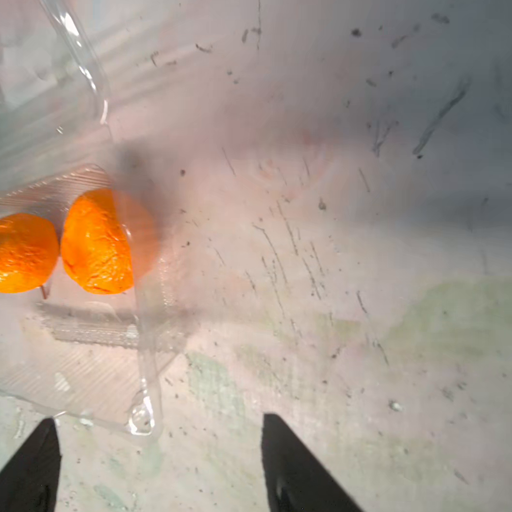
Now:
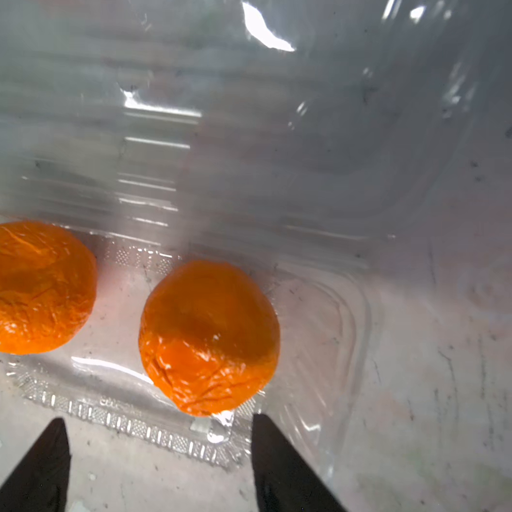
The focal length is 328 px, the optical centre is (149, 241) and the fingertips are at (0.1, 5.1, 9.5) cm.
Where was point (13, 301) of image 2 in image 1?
out of view
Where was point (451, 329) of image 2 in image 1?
[256, 205]
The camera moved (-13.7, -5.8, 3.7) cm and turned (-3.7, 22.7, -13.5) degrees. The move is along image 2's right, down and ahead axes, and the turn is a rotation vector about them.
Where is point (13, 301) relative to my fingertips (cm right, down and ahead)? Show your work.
Match in image 1: out of view, so can't triangulate
Estimated depth ~ 13.5 cm
Right of the camera ~ -5.6 cm
Down from the camera ~ 2.3 cm
From the fingertips = (right, down, depth) - fingertips = (-5.6, 2.3, 13.5) - (0.1, 5.1, 9.5) = (-5.7, -2.8, 4.0) cm
Between the fingers? no
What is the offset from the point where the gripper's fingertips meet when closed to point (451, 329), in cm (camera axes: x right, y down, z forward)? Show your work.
Match in image 1: (256, 205)
Lens distortion: small
Corrected for the turn = (256, 205) rotated by (3.7, -22.7, 13.5) degrees = (131, 196)
Shift in x = 131 - 451 = -320 px
Pixels from centre = 131 - 149 = -18 px
Depth = (focal length * move right - pixels from centre * move ahead) / shift = (328 * (-13.7) - (-18) * 3.7) / (-320) = (-4493.6 - (-66.6)) / (-320) = -4427 / (-320) = 13.8 cm
Right of the camera ~ 12.7 cm
Down from the camera ~ 3.5 cm
From the fingertips = (right, down, depth) - fingertips = (12.7, 3.5, 13.8) - (0.1, 5.1, 9.5) = (12.6, -1.6, 4.3) cm
Between the fingers? no
